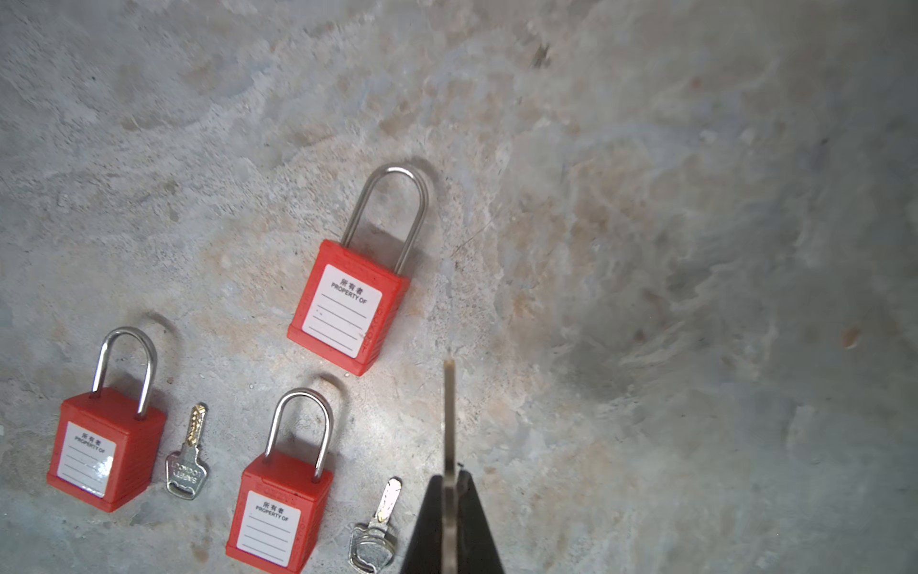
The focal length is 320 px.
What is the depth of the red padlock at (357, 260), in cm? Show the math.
True size ≈ 4.1 cm
Opposite edges: (321, 244), (409, 283)
Size in pixels = sqrt((409 - 321)^2 + (283 - 244)^2) = 96 px
Depth = focal length * true size / size in pixels = 320 * 4.1 / 96 = 13.7 cm
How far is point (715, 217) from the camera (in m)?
0.14
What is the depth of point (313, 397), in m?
0.16
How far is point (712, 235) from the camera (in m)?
0.14
